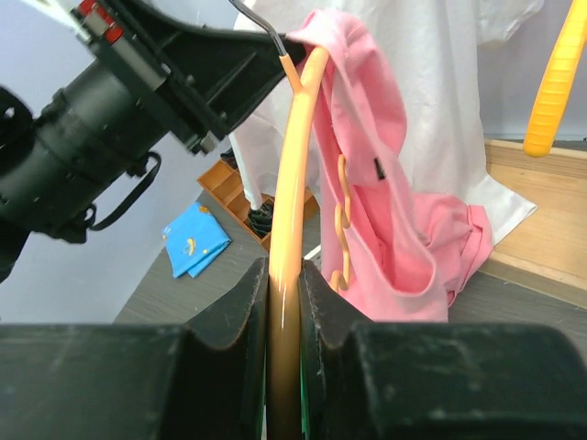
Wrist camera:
* **the point at column 161, row 17 observed depth:** 19 cm.
* **depth to the point at column 436, row 118:** 51 cm.
* **depth to the point at column 193, row 105:** 22 cm.
* **estimated depth of the point at column 446, row 116:** 51 cm.
* **the point at column 164, row 129 camera range:** 22 cm.
* **the point at column 560, row 307 distance from lens:** 50 cm.
